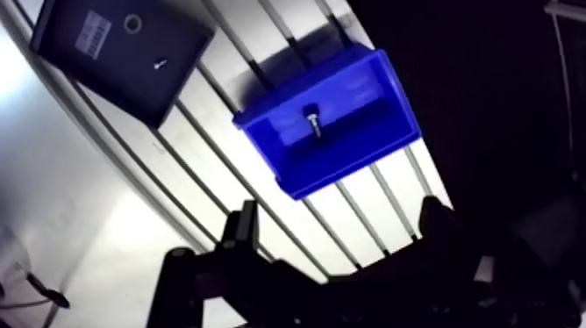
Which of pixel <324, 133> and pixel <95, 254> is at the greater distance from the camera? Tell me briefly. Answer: Pixel <95, 254> lies farther out.
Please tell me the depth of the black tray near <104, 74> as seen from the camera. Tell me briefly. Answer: I'd say 34.9 cm.
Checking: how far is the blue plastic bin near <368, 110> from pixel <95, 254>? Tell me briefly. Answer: Roughly 48.2 cm.
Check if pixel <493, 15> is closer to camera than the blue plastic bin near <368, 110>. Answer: no
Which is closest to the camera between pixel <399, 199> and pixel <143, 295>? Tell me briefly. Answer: Pixel <399, 199>, by the look of it.
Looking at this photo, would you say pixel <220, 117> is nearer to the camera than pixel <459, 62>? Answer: yes
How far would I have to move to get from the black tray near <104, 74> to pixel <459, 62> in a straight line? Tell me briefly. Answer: Around 127.3 cm, point to point.
